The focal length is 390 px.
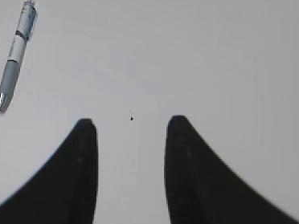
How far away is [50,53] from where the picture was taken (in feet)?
1.28

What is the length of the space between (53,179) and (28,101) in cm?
29.4

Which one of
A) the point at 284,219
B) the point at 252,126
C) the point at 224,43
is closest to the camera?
the point at 284,219

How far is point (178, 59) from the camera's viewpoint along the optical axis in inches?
15.56

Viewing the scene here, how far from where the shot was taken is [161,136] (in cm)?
35.5

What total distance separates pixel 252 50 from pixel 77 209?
35.3 centimetres

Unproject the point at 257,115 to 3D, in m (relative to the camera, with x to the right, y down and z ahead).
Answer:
(0.099, 0.003, 0.369)

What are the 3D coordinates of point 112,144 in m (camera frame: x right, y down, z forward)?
(-0.033, 0.028, 0.348)

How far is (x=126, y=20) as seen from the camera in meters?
0.42

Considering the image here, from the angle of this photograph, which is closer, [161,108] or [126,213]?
[126,213]

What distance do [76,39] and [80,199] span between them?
332mm

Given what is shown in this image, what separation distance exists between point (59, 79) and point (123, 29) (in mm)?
88

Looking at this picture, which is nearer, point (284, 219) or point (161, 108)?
point (284, 219)

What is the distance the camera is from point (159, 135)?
1.164ft

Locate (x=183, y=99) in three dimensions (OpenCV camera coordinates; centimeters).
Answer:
(3.2, -1.2, 37.4)

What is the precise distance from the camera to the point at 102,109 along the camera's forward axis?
36.4 centimetres

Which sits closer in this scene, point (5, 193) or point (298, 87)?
point (5, 193)

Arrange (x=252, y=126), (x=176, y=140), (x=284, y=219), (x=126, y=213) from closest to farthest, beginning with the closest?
(x=284, y=219)
(x=176, y=140)
(x=126, y=213)
(x=252, y=126)

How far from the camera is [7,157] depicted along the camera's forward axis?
0.34 meters

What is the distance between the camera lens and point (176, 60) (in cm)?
39.4

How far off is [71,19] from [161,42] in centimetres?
10.0

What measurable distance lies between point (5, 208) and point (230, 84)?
329 millimetres

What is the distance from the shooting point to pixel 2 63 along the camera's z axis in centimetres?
38.2
